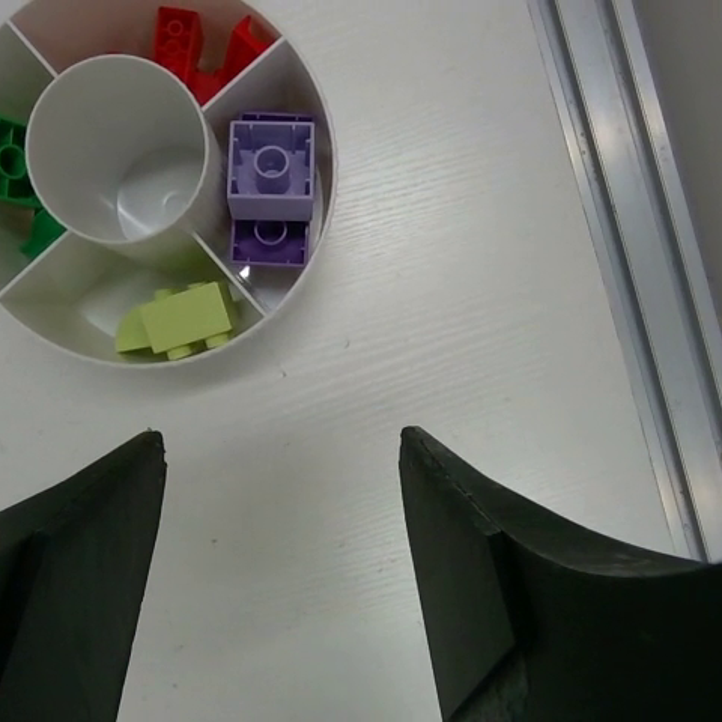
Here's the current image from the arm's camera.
**If I'm looking through this camera, how far away is the purple lego at [271, 151]? Give it in cm.**
21.8 centimeters

**In gripper-forward terms, how far away is the pale green lego at [190, 319] from the tips? Give it in cm.**
7.6 centimeters

